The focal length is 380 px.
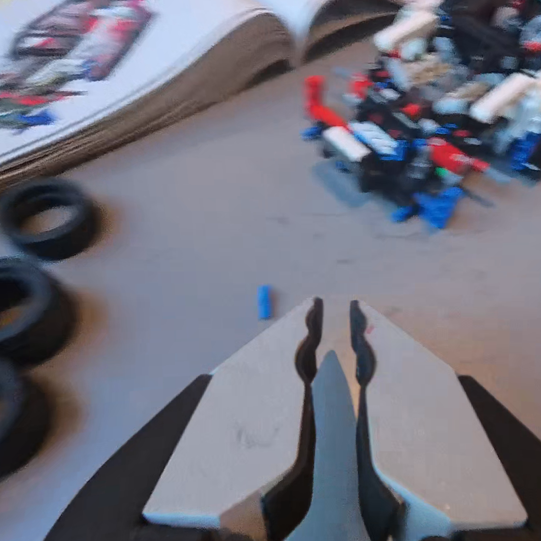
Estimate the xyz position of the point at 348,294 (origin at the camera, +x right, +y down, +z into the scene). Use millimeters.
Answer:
(41, 13, 191)

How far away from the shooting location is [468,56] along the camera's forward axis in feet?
0.766

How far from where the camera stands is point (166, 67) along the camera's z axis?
0.840ft

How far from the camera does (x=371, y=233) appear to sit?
21.2cm

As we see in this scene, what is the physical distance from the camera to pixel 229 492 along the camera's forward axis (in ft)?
0.210

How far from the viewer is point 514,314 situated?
0.176 metres

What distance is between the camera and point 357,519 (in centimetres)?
13.1

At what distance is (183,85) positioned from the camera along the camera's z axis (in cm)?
25.9

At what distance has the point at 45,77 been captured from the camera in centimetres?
27.0

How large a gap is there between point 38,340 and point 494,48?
0.867 feet

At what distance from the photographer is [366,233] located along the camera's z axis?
0.695 ft

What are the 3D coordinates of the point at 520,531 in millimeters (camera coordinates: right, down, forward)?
(40, 42, 49)

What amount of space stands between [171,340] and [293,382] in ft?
0.348

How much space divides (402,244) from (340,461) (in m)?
0.119

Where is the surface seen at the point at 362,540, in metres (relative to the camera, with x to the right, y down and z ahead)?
(0.035, 0.103, 0.127)
